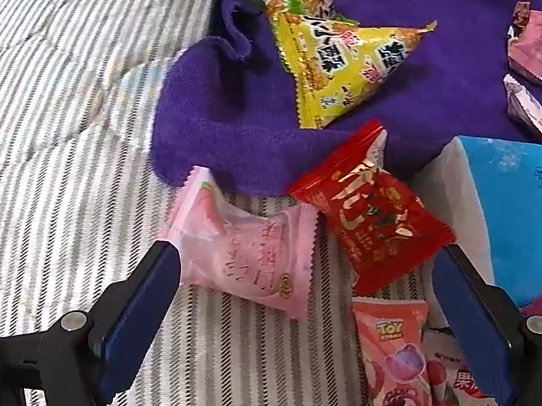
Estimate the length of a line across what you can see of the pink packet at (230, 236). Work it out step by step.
Actual size ~ 6.7 cm
Opposite edges: (168, 217), (311, 262)
Size in the image = sqrt((311 - 168)**2 + (262 - 217)**2) = 150 px
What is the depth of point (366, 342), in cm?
15.1
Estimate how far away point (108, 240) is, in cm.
16.1
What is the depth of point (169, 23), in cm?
24.1
